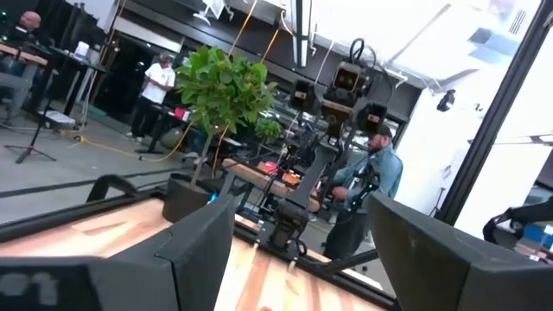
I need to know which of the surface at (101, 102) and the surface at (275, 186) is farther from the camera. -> The surface at (101, 102)
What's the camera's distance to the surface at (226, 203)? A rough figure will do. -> ~10 cm
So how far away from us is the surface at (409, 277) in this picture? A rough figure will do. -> ~8 cm
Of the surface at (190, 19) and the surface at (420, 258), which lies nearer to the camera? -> The surface at (420, 258)
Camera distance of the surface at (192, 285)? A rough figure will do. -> ~7 cm
